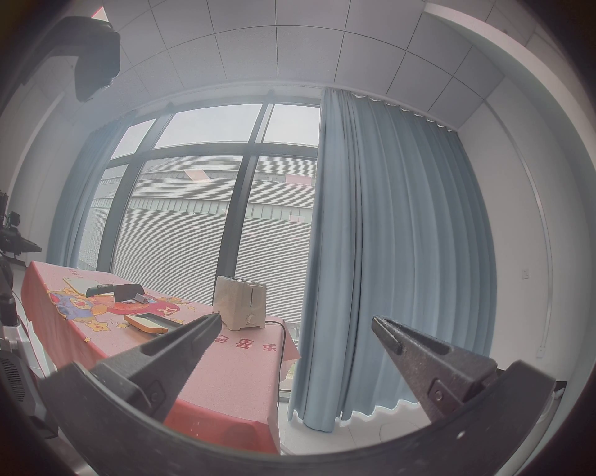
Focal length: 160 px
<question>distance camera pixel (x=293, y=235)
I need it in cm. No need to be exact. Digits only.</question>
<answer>112</answer>
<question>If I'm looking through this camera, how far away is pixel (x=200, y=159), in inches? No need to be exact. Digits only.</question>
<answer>51</answer>
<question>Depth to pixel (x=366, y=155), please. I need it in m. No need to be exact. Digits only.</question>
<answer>1.07</answer>
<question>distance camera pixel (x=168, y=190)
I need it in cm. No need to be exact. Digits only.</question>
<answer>121</answer>
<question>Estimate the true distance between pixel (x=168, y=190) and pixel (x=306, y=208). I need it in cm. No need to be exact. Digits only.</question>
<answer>128</answer>
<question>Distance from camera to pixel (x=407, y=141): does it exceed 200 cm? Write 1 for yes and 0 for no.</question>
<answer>0</answer>
